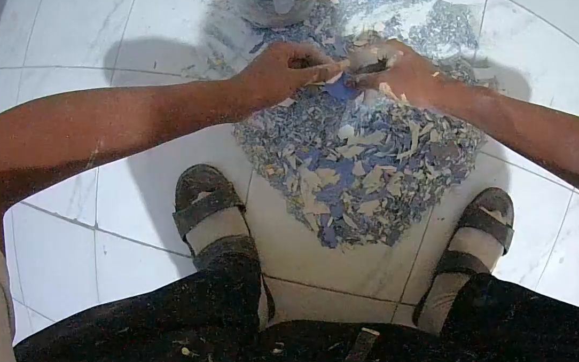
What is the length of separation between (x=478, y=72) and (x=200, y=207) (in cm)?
49.2

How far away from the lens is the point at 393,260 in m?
0.520

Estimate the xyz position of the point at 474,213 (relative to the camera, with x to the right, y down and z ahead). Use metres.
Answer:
(0.298, 0.048, 0.471)

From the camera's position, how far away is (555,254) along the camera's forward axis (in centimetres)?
49.0

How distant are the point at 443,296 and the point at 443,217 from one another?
0.427 feet

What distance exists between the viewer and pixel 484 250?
46.1 centimetres

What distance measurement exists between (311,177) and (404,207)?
152 mm

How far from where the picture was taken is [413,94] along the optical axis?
1.084ft

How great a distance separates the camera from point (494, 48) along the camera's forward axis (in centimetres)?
44.0

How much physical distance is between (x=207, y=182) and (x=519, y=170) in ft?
1.728

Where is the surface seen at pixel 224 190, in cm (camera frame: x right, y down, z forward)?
(-10.1, 1.3, 50.1)

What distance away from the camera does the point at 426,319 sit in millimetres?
477

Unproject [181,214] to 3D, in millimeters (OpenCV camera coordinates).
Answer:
(-176, 50, 511)

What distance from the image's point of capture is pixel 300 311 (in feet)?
1.753

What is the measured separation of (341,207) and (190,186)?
237 millimetres

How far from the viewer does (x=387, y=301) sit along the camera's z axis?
1.747ft

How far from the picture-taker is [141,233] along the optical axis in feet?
1.778

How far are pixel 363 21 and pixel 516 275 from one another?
0.545 metres
